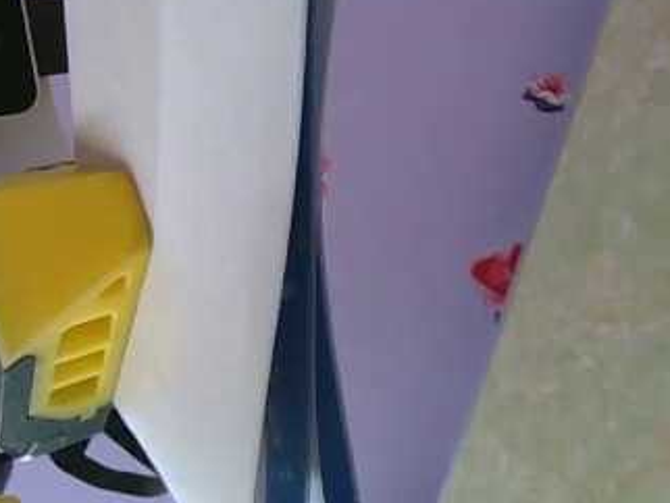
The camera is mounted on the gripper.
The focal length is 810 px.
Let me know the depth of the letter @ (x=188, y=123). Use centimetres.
12.5 centimeters

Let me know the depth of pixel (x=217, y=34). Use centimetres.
11.2 centimeters

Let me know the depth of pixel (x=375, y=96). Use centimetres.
72.5 centimeters

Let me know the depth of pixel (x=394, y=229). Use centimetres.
74.5 centimeters

